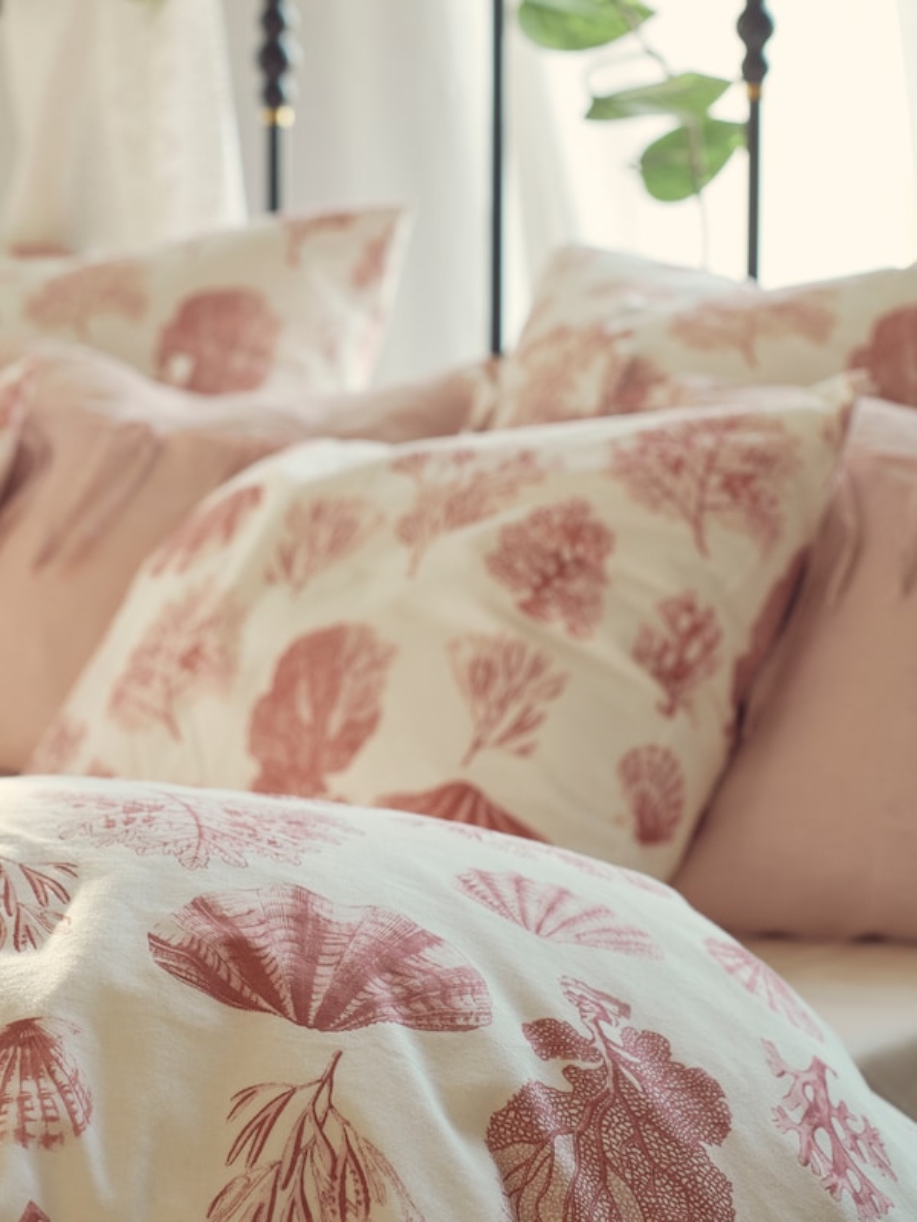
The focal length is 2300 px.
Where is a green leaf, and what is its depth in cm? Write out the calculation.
Location: (662, 98)
Opposite edges: (587, 112), (728, 87)
Span in pixels = √((728 − 587)² + (112 − 87)²) = 143 px
Physical span ≈ 15.1 cm
Depth = focal length × physical span ÷ span in pixels = 2300 × 15.1 ÷ 143 = 242.9 cm
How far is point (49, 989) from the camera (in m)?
1.12
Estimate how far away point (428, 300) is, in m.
3.06
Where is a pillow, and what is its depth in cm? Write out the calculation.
Location: (471, 623)
Opposite edges: (68, 703), (795, 562)
Span in pixels = √((795 − 68)² + (703 − 562)²) = 741 px
Physical span ≈ 55.9 cm
Depth = focal length × physical span ÷ span in pixels = 2300 × 55.9 ÷ 741 = 173.5 cm
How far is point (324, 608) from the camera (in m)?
1.76
